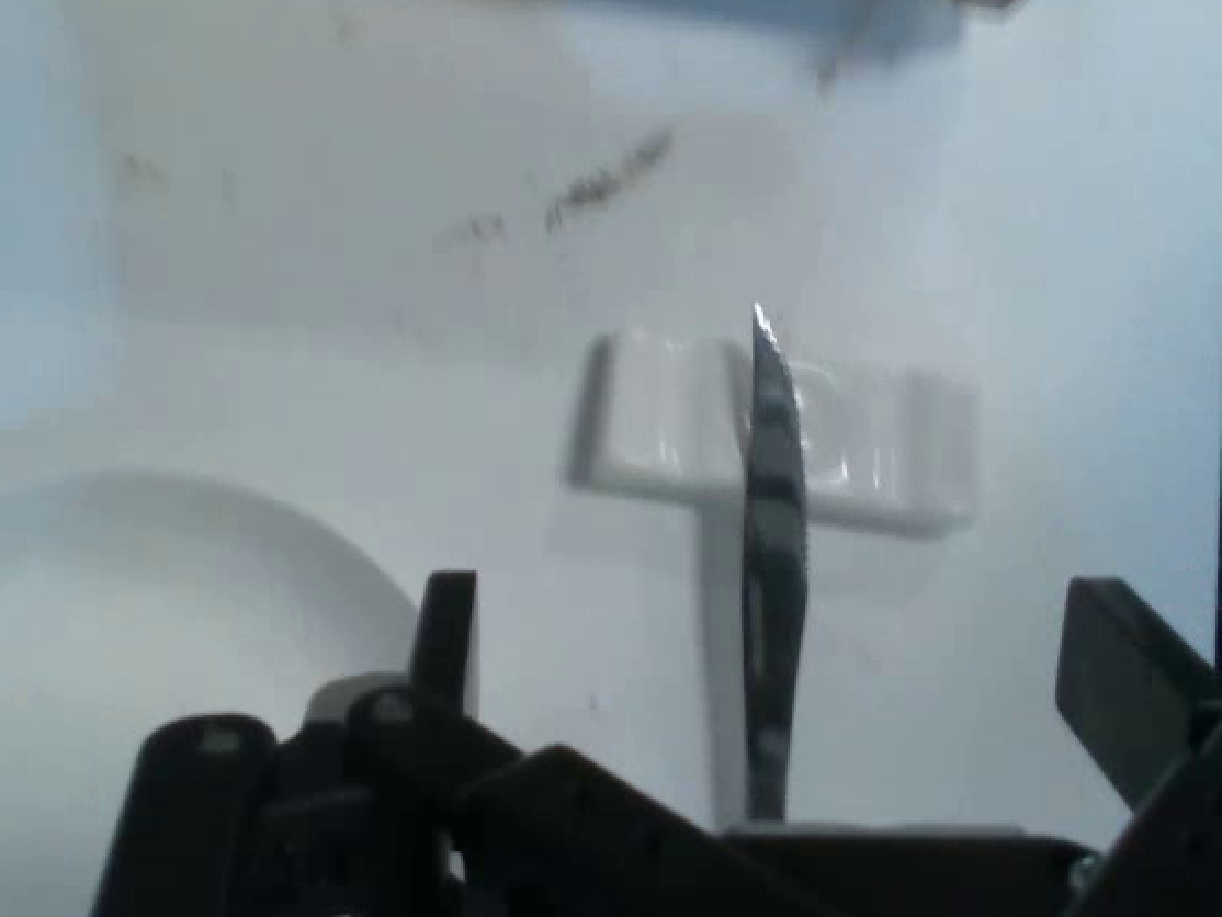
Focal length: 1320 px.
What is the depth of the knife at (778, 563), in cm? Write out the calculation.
Actual size: about 1.6 cm
Edges: (742, 563), (806, 563)
Size in pixels = 806 - 742 = 64 px
Depth = focal length * actual size / size in pixels = 1320 * 1.6 / 64 = 33.0 cm
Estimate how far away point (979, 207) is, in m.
0.378
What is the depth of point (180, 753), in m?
0.118
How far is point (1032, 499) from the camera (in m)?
0.363
